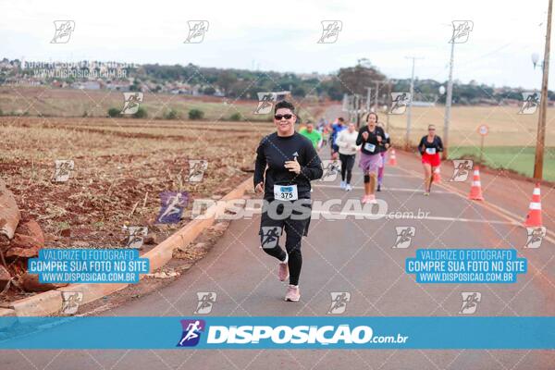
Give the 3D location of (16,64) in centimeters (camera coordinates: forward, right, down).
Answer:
(1917, -650, -300)

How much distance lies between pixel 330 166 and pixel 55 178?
1006 cm

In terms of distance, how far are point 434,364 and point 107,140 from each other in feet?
102

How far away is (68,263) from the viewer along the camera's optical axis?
789 centimetres

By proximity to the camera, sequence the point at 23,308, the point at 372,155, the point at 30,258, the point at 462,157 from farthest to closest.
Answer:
the point at 462,157
the point at 372,155
the point at 30,258
the point at 23,308

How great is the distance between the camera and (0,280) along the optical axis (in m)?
7.02

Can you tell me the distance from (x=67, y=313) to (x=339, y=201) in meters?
10.4

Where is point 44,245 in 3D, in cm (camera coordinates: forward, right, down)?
(833, -251, 65)

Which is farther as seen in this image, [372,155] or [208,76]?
[208,76]

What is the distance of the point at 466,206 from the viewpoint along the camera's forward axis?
16609mm

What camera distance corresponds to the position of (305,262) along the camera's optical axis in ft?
31.8

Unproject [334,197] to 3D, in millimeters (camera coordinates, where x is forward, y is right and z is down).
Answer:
(17625, 1300, 285)

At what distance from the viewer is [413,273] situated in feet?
30.0

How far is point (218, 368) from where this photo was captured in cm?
548

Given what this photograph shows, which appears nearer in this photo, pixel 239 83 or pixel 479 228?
pixel 479 228

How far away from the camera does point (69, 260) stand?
8016 mm

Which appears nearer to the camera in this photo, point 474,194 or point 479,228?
point 479,228

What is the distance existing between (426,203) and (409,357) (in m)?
11.1

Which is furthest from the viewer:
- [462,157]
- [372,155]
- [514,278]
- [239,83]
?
[462,157]

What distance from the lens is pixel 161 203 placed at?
13477 mm

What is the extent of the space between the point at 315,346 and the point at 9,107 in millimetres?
30593

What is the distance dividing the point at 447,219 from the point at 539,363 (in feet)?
27.6

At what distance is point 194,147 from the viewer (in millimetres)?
36438
